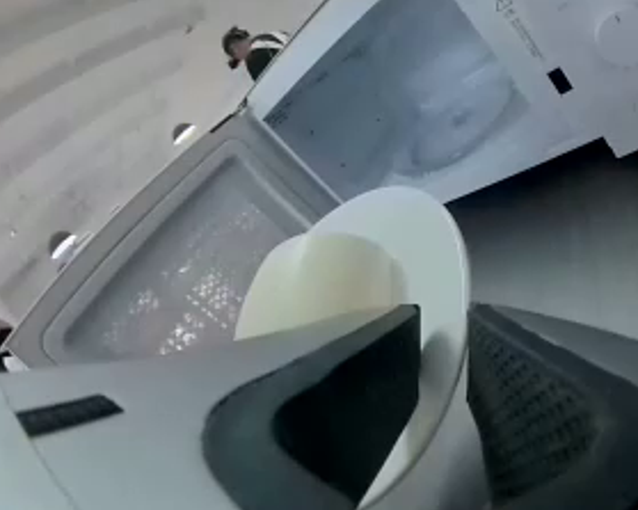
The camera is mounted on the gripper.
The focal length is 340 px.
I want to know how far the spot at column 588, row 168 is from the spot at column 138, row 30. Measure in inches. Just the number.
211.8
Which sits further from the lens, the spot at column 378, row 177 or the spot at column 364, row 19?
spot at column 378, row 177
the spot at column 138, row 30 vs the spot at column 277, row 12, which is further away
spot at column 277, row 12
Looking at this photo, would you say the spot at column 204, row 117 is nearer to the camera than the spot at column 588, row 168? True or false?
False
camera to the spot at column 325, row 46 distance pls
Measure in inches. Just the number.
11.2
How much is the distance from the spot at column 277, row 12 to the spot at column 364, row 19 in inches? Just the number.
224.4
